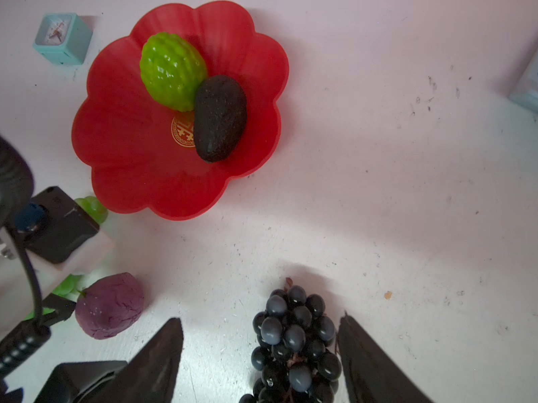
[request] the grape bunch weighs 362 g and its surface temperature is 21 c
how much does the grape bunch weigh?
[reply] 362 g
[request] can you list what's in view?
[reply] a red flower-shaped dish with a bumpy green item and a dark oval one in it, a bunch of dark grapes, a round purple item, a small teal cube, black gripper fingers and a cable on a white surface.
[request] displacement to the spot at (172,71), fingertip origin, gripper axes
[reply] Left by 10.4 centimeters, then up by 9.6 centimeters, then forward by 22.1 centimeters.
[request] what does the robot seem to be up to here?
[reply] picking up toy produce
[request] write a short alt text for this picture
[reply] a black gripper reaches toward a bunch of dark fake grapes on a white table, with a scalloped red dish nearby.
